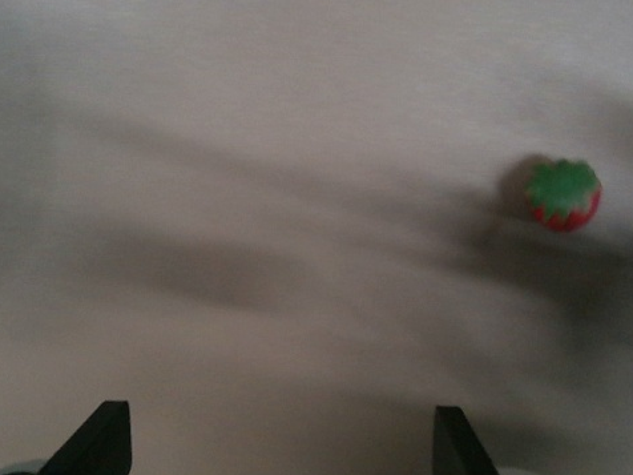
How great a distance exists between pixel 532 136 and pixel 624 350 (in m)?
0.126

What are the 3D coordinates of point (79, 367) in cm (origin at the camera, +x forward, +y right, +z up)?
(25.4, -11.8, -6.5)

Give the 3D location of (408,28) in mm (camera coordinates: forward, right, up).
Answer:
(217, 39, 88)

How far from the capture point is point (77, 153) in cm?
22.5

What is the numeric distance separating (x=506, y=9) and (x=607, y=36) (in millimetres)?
47

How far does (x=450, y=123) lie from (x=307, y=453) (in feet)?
0.601

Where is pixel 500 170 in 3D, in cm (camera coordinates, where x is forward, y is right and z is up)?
(23.6, 8.4, 3.0)

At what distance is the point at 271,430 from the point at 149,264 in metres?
0.108

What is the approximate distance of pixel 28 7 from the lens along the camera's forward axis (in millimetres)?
208

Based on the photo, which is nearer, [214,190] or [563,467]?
[214,190]

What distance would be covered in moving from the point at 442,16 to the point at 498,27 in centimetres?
2.5

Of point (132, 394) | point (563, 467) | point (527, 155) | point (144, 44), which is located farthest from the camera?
point (563, 467)

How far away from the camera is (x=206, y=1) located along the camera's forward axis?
0.691 ft

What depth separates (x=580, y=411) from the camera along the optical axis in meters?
0.275

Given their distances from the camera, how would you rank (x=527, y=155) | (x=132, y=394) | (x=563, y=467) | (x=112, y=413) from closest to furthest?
(x=112, y=413), (x=527, y=155), (x=132, y=394), (x=563, y=467)

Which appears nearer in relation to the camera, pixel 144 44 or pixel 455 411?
pixel 455 411

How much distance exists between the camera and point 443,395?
0.879ft

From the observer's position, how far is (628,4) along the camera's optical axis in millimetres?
218

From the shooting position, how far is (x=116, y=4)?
0.209 metres

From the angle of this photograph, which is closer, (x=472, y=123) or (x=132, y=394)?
(x=472, y=123)

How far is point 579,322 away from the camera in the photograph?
260 mm

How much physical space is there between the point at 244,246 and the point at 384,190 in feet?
0.230

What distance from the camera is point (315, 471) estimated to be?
0.277 m
